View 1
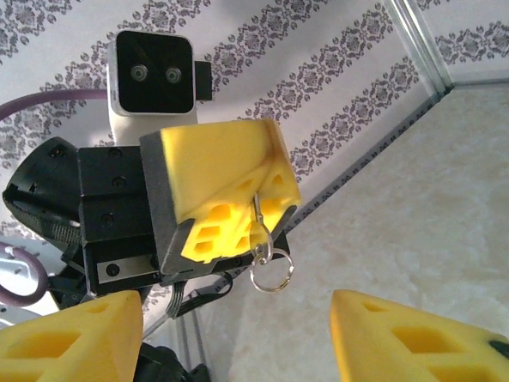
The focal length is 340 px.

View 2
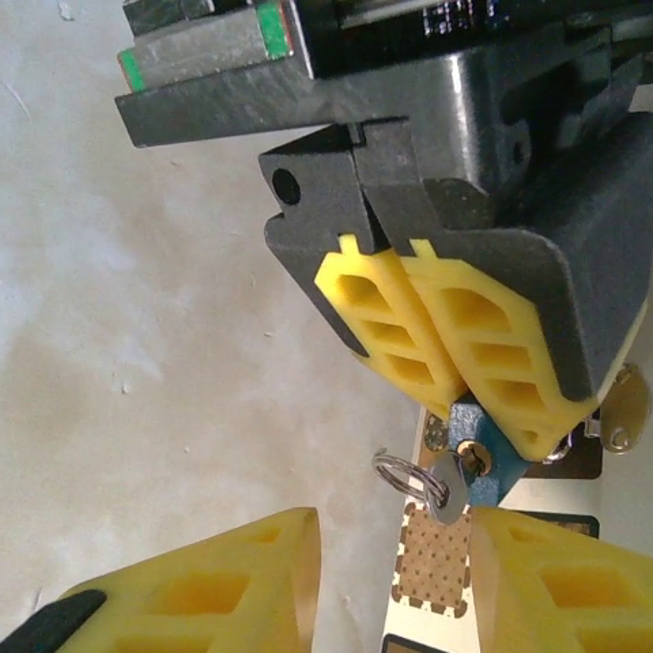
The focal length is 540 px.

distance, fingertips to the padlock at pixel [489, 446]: 1.1 inches
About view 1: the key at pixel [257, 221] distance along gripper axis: 1.4 inches
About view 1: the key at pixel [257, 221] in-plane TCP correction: Right 0.3 inches, then up 0.2 inches
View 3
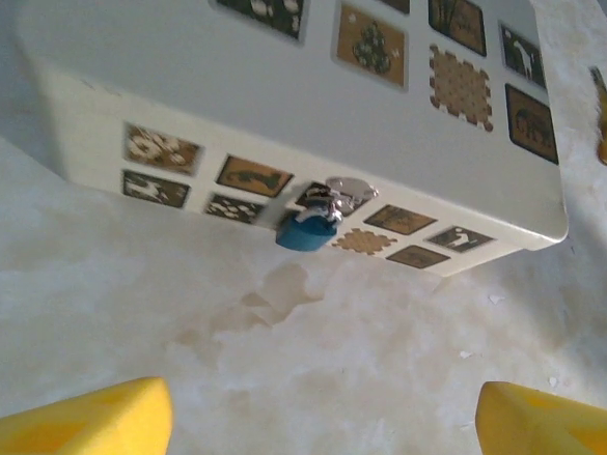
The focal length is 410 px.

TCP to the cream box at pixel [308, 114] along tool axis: 3.6 inches
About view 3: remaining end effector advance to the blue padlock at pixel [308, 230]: 4.6 inches
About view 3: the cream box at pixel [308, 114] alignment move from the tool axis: Left 0.2 inches, then up 2.0 inches
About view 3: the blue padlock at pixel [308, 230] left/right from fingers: Left 0.3 inches
